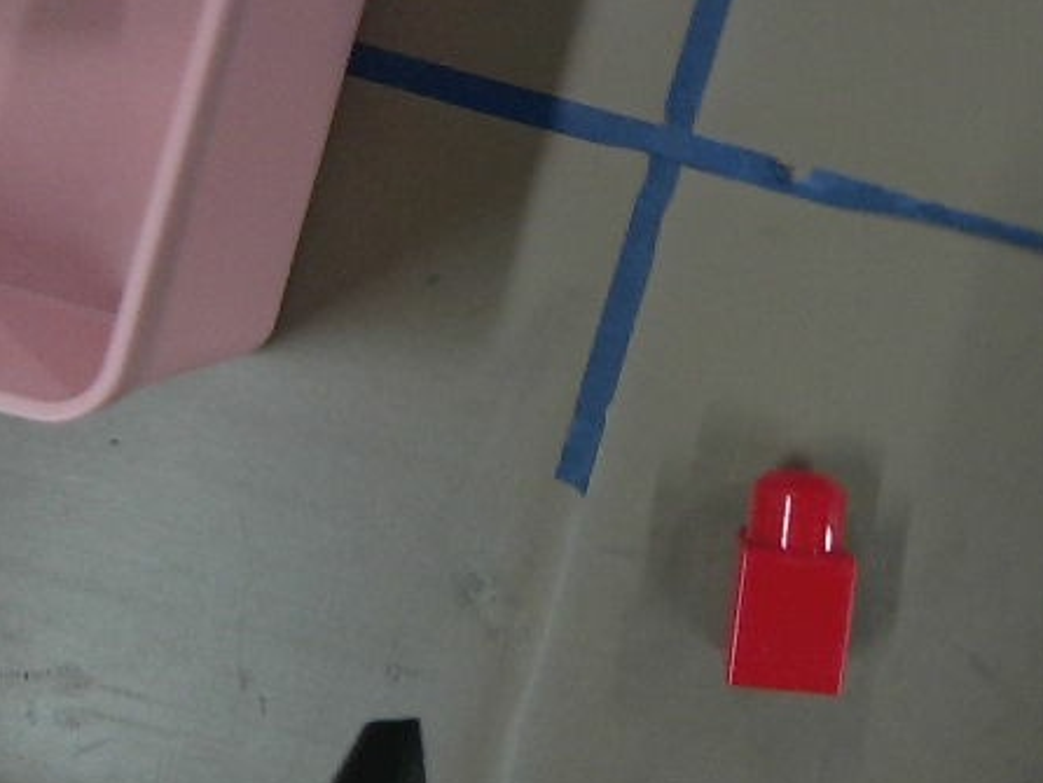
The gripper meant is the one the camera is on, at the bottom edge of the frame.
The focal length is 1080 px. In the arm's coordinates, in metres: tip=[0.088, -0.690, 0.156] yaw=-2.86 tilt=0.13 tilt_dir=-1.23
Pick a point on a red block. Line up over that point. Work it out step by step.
Red block: at (796, 571)
Going straight down, the gripper lands at: (717, 570)
Offset right in the image ≈ 0.020 m
Offset up in the image ≈ 0.005 m
Image right, in the arm's axes = (cos(yaw), sin(yaw)) = (cos(-2.86), sin(-2.86)) = (-0.961, -0.278)
Image up, in the arm's axes = (-sin(yaw), cos(yaw)) = (0.278, -0.961)
Move = offset right × image right + offset up × image up = 0.020 × (-0.961, -0.278) + 0.005 × (0.278, -0.961) = (-0.018, -0.010) m
Goal = tip + move = (0.088, -0.690) + (-0.018, -0.010) = (0.070, -0.700) m
Distance to move = √((-0.018)² + (-0.010)²) = 0.021 m
Already lined up (within 0.02 m)? 0.021 ≥ 0.02, so no
